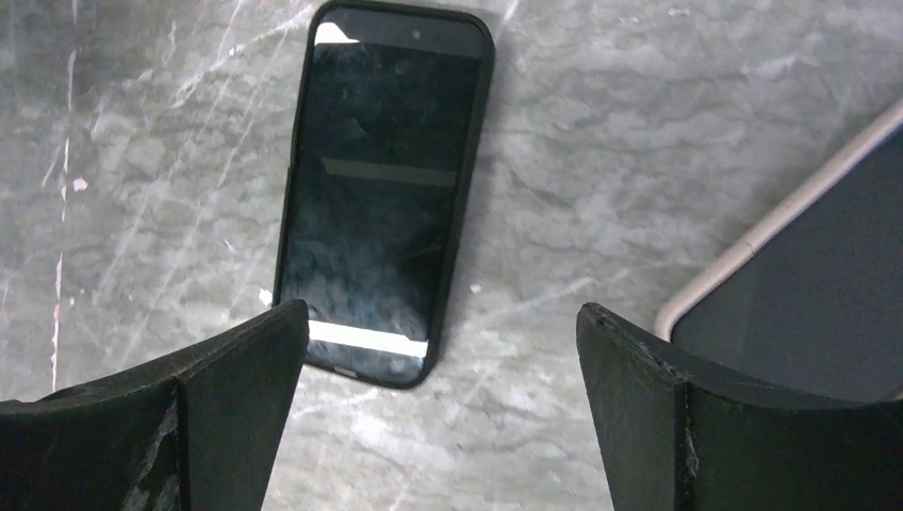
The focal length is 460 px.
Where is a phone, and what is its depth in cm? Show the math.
Pixel: (399, 59)
Edge pixels: (288, 178), (464, 206)
Span in pixels = sqrt((464 - 288)**2 + (206 - 178)**2) = 178 px
True span ~ 7.5 cm
Distance from the camera = focal length * true span / span in pixels = 460 * 7.5 / 178 = 19.4 cm
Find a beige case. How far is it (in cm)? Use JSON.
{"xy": [857, 149], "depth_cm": 15.3}
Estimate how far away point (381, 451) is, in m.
0.212
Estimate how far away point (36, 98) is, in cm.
22.4
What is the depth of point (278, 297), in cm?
20.1
